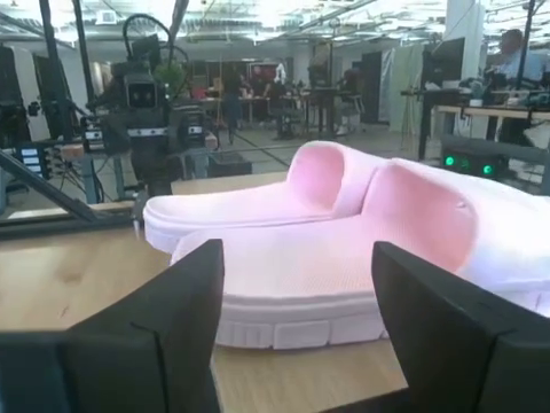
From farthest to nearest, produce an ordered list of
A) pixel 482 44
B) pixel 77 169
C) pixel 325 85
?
pixel 325 85, pixel 482 44, pixel 77 169

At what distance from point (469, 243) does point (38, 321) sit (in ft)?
1.55

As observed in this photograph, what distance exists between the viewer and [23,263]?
58.8cm

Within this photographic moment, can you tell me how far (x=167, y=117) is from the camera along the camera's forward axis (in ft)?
1.88

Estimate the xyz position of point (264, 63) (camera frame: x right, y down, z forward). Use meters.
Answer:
(-0.132, -1.679, 4.336)

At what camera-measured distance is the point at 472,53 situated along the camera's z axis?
11.633ft

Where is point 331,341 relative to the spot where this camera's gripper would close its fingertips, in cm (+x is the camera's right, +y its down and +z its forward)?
(1.8, 4.1, 5.4)

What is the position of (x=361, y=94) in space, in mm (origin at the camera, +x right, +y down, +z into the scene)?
(1038, -1347, 4486)

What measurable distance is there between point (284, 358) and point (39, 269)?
0.56 metres

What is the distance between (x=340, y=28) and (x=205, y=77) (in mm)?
1683

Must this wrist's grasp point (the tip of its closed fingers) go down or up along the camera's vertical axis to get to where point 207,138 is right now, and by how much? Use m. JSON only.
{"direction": "up", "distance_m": 0.131}

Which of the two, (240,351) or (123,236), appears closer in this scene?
(240,351)

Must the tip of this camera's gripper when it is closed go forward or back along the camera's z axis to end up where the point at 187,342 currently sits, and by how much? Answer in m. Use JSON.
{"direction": "back", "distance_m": 0.029}

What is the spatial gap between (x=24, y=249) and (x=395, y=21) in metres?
4.62

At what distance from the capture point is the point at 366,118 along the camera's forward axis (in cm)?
453.5

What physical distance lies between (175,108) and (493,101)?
272.7 cm

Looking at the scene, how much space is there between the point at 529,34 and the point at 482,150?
1251 millimetres

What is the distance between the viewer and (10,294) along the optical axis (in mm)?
494

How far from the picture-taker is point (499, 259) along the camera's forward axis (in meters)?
0.18

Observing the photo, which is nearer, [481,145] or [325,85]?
[481,145]

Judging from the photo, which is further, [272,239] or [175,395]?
[272,239]

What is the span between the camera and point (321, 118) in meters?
4.56

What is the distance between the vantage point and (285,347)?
0.16m

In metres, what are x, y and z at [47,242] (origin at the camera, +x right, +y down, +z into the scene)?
(-0.426, 0.068, 0.673)

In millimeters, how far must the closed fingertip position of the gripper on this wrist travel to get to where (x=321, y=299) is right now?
57

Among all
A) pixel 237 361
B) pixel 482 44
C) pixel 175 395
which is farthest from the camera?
pixel 482 44

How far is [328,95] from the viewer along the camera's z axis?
4.50m
